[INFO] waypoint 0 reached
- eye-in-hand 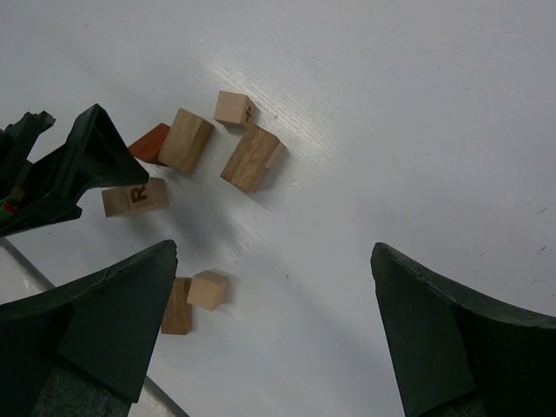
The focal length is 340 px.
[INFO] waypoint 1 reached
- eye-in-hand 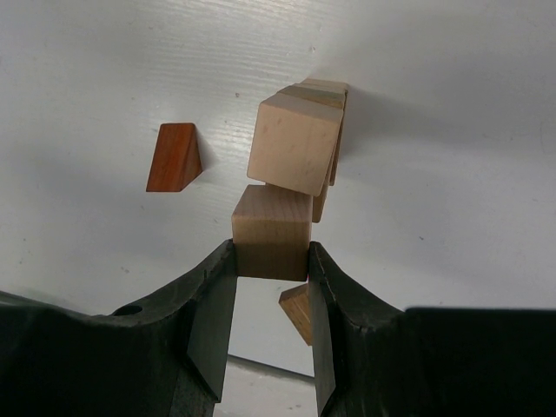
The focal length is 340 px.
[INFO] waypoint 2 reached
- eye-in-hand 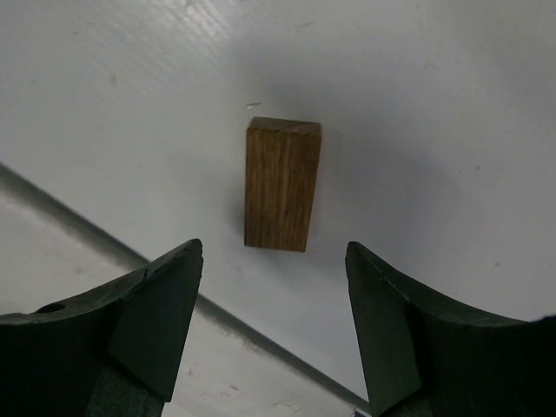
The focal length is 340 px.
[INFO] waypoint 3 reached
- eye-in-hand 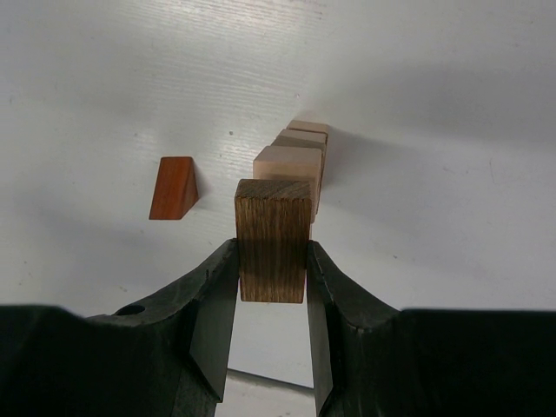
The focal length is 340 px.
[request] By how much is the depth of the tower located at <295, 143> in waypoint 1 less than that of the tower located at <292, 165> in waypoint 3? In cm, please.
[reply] 3.0
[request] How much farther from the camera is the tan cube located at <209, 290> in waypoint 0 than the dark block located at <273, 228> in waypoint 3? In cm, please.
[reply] 20.3
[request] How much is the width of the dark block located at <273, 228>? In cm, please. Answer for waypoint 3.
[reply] 2.9
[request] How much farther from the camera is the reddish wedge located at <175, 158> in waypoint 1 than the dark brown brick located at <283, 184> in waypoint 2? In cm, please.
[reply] 11.9
